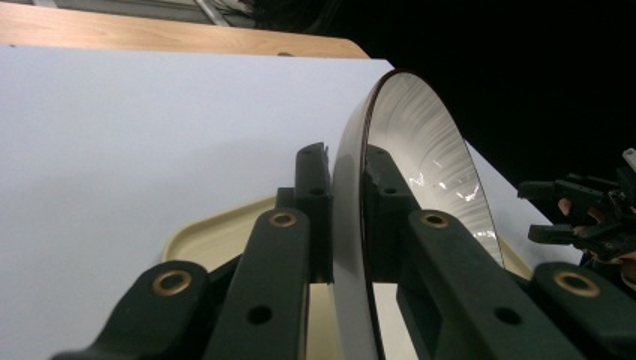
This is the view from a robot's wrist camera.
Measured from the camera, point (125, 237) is 21.8 cm away.
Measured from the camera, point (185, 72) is 36.5 cm away.
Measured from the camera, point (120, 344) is 4.6 cm away.
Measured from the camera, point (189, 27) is 45.6 cm away.
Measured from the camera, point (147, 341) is 4.6 cm away.
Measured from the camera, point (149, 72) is 33.6 cm away.
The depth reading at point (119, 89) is 30.2 cm.
